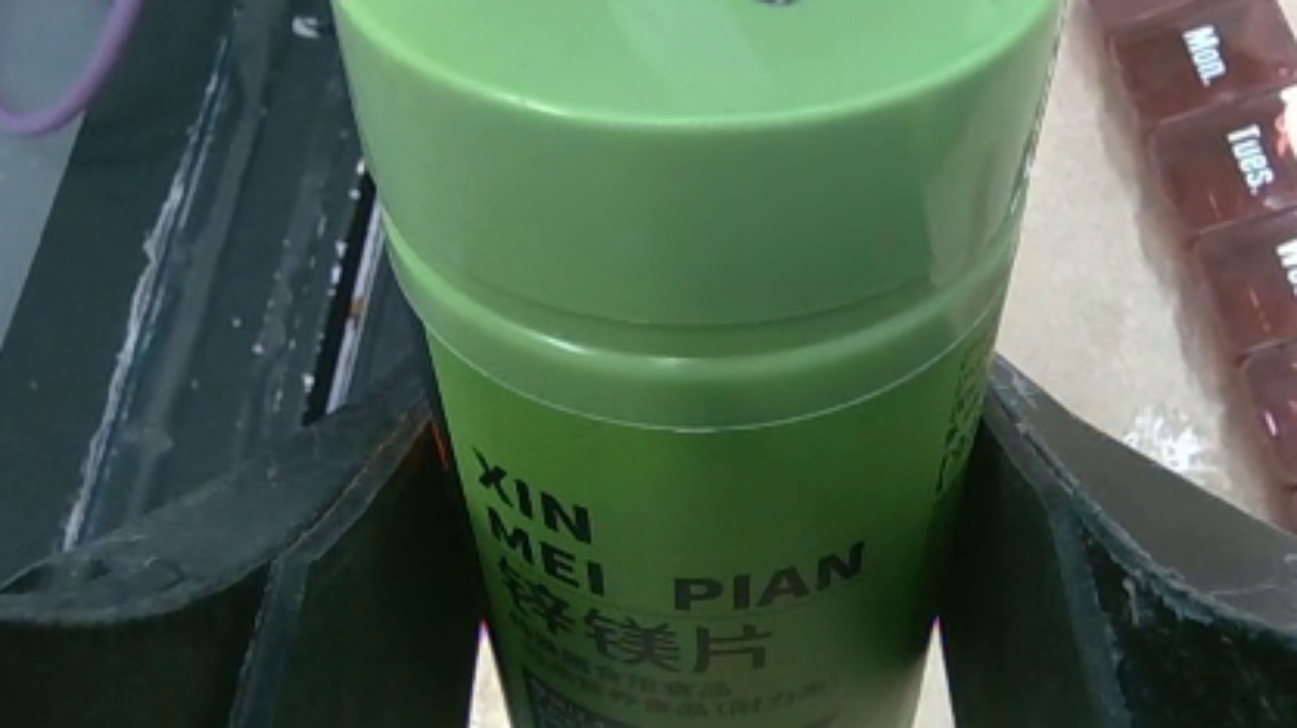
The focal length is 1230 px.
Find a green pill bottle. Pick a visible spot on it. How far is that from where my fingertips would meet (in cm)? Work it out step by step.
Where the fingertips would meet: at (712, 347), depth ≈ 14.9 cm
Green pill bottle: at (704, 26), depth ≈ 7.0 cm
Ahead = object depth - fingertip depth = 7.0 - 14.9 = -7.9 cm
Right of the fingertips ≈ 0.0 cm
Down from the fingertips ≈ -2.8 cm
Total distance = √(ahead² + right² + down²) = √((-7.9)² + 0.0² + (-2.8)²) = 8.4 cm
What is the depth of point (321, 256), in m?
0.358
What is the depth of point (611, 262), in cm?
7.1
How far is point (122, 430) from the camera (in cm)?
34.8
